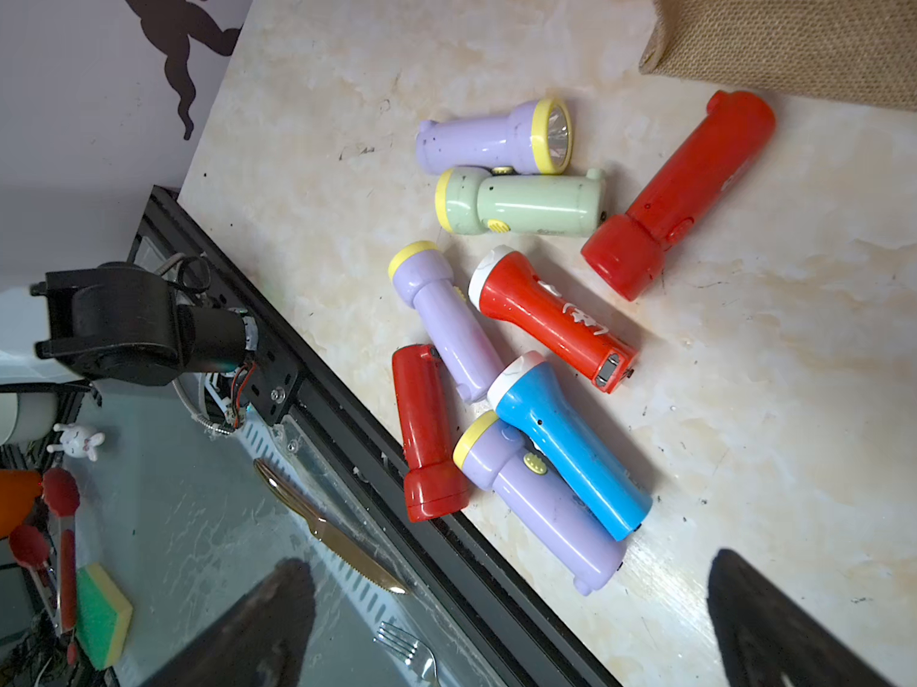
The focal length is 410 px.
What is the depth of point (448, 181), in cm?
29.4
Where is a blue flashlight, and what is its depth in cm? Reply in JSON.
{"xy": [527, 398], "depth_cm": 25.7}
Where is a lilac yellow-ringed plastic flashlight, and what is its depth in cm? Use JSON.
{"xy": [418, 270], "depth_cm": 30.5}
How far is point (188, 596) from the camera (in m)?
0.469
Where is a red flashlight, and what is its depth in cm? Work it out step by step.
Position in the image: (627, 247)
Endpoints: (660, 170), (707, 211)
Apparent size = √((707 − 660)² + (211 − 170)²) = 62 px
Actual size ≈ 3.6 cm
Distance = focal length × actual size ÷ apparent size = 410 × 3.6 ÷ 62 = 23.8 cm
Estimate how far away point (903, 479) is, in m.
0.209
